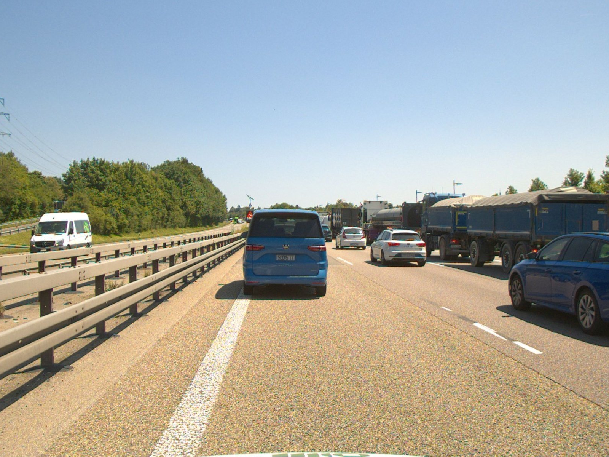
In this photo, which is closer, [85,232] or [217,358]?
[217,358]

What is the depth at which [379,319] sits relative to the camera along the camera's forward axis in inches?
410

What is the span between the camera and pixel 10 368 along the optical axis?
467cm

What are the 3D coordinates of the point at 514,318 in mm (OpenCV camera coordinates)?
(3600, 1465, 10658)

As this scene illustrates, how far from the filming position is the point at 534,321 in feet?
33.9

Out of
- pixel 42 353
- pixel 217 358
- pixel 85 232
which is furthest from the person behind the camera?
pixel 85 232

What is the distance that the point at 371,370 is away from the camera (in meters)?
6.73

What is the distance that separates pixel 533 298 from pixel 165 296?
746 cm

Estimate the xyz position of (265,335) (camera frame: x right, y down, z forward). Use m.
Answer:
(-0.56, 1.46, 8.81)

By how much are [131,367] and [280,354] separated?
1.83 m

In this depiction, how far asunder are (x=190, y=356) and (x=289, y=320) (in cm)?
314

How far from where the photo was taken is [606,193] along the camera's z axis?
769 inches

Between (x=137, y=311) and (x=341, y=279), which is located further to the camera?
(x=341, y=279)

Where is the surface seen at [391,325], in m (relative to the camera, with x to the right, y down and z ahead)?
(1.36, 1.45, 9.68)

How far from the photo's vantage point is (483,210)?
24.3m

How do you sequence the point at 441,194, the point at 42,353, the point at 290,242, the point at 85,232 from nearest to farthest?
1. the point at 42,353
2. the point at 290,242
3. the point at 441,194
4. the point at 85,232

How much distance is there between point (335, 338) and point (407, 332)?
1222mm

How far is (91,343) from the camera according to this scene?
7894 millimetres

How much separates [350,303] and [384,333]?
3398mm

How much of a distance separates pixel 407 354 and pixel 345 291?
23.8 feet

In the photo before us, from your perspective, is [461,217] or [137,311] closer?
[137,311]

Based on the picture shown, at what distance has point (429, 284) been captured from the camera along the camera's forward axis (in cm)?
1675

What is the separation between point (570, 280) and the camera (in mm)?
9831
